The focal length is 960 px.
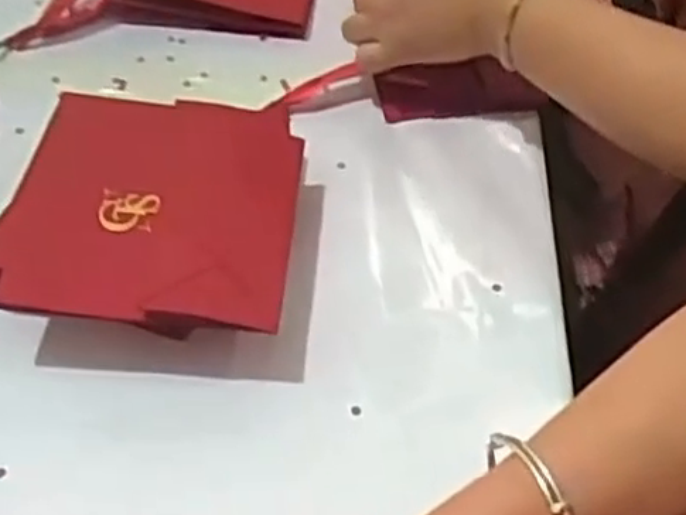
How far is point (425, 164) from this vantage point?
24.35 inches

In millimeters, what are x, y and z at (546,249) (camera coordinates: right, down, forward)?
(122, -5, 569)

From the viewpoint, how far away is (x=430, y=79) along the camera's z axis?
62.0cm

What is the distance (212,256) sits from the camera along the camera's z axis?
1.616ft

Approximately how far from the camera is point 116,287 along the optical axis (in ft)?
1.59

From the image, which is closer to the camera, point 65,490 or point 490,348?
point 65,490

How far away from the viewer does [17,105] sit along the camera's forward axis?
0.64m

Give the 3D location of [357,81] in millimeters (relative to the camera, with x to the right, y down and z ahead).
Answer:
(10, -118, 641)

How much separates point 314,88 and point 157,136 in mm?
130

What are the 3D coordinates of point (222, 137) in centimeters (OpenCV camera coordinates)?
(-7.0, -7.0, 56.4)

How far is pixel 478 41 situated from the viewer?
0.60 metres

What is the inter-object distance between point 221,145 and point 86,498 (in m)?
0.21

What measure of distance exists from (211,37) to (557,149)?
0.26 metres

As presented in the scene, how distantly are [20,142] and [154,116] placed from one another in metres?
0.10

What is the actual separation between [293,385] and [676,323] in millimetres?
210

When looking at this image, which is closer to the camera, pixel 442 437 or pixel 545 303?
pixel 442 437

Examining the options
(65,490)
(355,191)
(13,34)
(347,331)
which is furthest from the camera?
(13,34)

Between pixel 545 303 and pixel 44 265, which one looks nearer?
pixel 44 265

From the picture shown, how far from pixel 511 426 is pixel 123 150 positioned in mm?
261

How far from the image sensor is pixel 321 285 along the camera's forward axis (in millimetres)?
542

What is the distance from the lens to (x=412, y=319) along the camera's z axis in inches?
21.04

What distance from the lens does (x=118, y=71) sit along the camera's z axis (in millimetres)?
656

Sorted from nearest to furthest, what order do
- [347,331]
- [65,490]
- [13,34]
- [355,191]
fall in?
1. [65,490]
2. [347,331]
3. [355,191]
4. [13,34]
